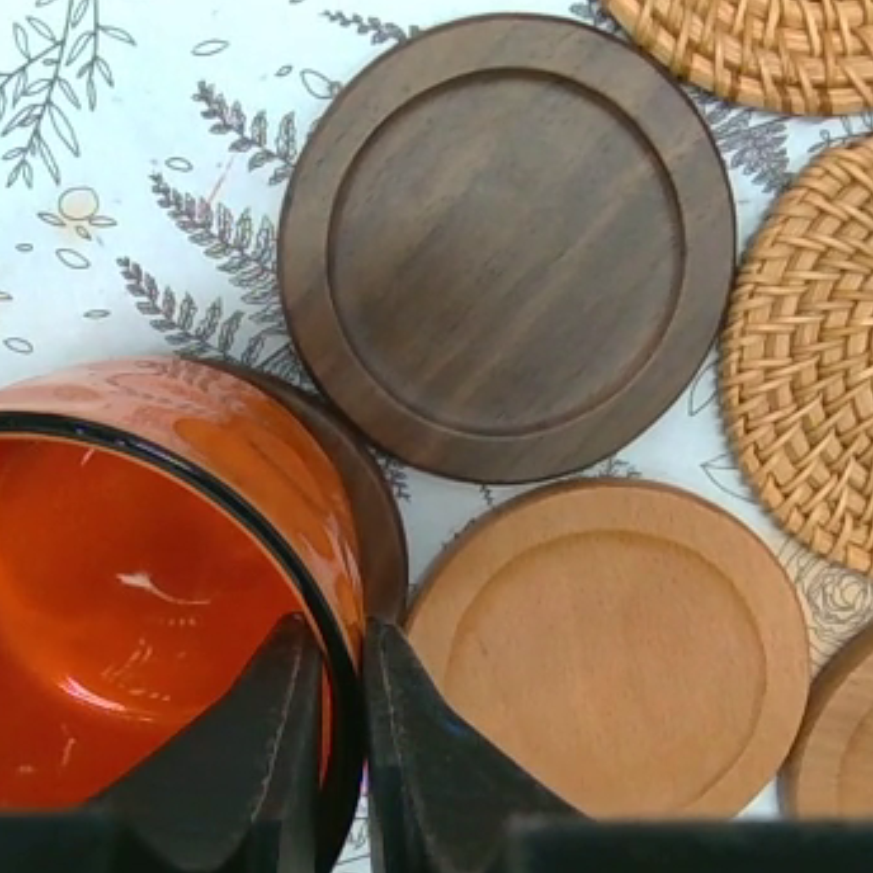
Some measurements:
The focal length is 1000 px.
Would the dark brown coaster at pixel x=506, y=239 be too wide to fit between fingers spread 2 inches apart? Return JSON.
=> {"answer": true}
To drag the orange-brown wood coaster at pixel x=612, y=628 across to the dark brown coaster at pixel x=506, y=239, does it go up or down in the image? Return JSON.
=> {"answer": "up"}
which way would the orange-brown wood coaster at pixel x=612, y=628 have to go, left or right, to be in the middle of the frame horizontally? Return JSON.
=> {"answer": "left"}
